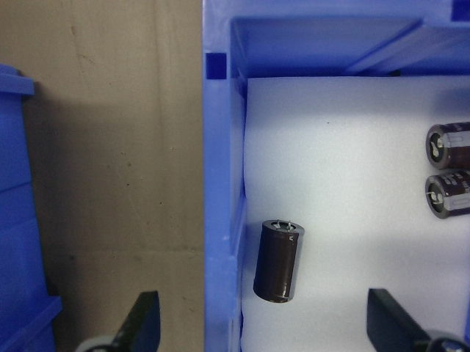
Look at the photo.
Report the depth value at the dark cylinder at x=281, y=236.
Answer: around 224 mm
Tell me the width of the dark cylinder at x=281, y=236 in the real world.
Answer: around 27 mm
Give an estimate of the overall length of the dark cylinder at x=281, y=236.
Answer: around 55 mm
